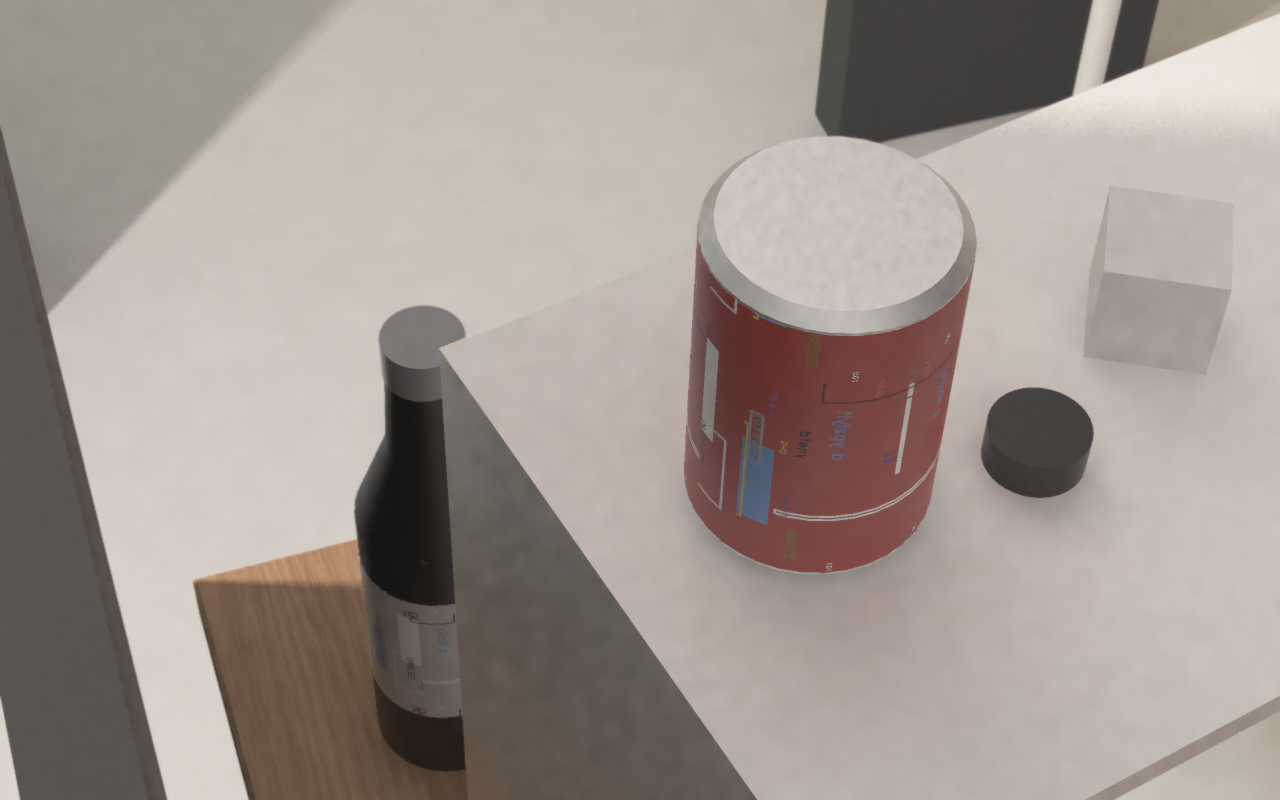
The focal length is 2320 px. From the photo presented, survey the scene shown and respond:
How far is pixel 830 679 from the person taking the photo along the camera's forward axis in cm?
64.8

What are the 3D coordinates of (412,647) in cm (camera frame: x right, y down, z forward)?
(-8.7, 9.5, 89.1)

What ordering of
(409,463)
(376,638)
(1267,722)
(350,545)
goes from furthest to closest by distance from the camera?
(350,545), (1267,722), (376,638), (409,463)

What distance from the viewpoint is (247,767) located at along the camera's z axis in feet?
3.13

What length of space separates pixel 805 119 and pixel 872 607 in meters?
1.98

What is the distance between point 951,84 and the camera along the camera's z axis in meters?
2.55

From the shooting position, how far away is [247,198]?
2502 millimetres

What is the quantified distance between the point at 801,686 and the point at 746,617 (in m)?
0.03

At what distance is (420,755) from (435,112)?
1.72m

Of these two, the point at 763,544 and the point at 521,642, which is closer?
the point at 763,544

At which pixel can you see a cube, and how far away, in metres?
(1159, 280), 0.701 metres

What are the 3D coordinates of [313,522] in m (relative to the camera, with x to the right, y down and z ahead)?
(-0.312, 0.117, 2.212)

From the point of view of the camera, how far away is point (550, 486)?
2.268ft

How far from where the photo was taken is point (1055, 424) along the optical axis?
2.275 feet

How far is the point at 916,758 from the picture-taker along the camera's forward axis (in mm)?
632

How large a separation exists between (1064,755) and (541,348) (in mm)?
209

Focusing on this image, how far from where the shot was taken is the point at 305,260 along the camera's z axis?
8.014ft

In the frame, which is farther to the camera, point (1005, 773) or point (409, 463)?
point (409, 463)
